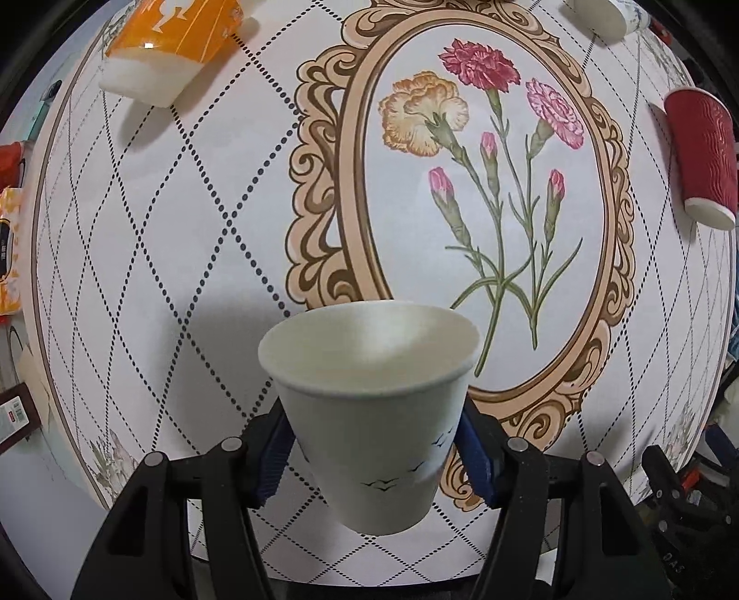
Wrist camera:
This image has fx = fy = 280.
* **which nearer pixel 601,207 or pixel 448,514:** Pixel 601,207.
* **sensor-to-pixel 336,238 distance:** 12.2 centimetres.
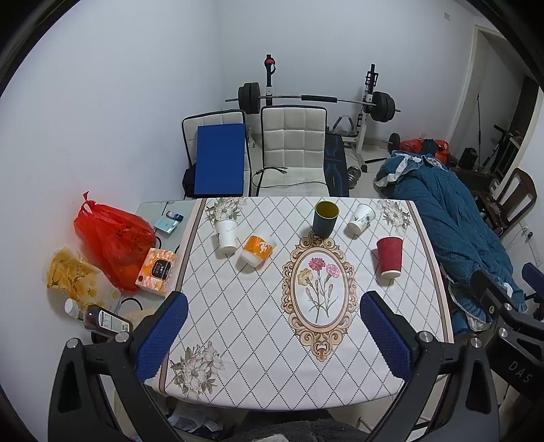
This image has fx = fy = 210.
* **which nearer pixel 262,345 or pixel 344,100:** Pixel 262,345.
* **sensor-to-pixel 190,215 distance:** 72.5 centimetres.
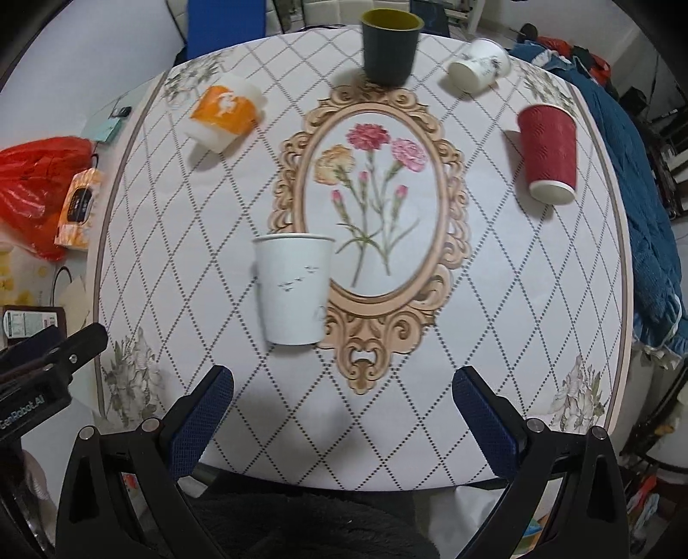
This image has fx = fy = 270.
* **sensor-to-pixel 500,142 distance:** 25.4 centimetres.
